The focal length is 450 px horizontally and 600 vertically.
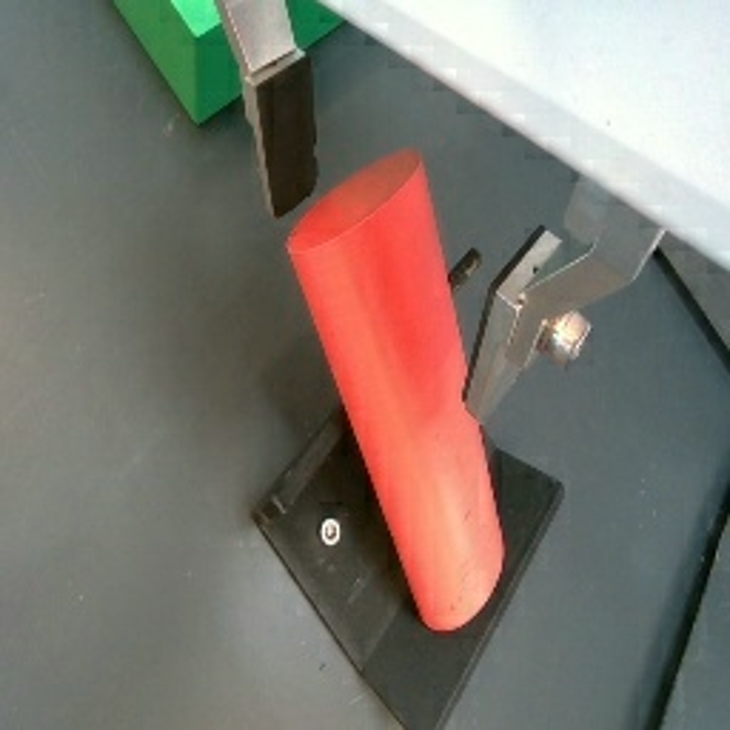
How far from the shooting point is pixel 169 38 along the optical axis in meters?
0.22

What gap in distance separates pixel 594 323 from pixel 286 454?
0.23 meters

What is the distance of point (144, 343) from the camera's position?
21.6 centimetres

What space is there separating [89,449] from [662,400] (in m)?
0.36

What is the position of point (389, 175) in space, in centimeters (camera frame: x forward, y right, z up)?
(14.3, 1.0, 4.6)

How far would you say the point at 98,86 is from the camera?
23.6 cm

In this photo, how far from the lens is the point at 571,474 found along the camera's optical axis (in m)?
0.28

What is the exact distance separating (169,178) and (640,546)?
33.2 cm

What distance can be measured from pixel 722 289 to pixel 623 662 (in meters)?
0.23

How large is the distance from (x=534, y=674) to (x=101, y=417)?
0.807 feet

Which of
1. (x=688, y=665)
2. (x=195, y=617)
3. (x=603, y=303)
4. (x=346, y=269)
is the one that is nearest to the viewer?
(x=346, y=269)

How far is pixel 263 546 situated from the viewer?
0.21 metres

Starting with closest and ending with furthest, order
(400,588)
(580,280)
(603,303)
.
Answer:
(580,280) → (400,588) → (603,303)

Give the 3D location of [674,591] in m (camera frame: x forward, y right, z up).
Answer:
(0.288, 0.207, -0.111)

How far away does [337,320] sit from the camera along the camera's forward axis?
0.456 ft

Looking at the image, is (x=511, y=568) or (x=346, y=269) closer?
(x=346, y=269)

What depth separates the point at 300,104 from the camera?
0.14 meters

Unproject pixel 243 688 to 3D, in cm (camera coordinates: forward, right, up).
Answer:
(19.8, -5.1, -10.9)

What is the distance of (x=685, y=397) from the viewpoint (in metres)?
0.33

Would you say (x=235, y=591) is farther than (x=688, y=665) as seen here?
No

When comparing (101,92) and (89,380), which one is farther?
(101,92)

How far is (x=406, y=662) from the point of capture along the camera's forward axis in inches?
8.03

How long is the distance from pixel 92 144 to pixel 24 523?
14.3 cm
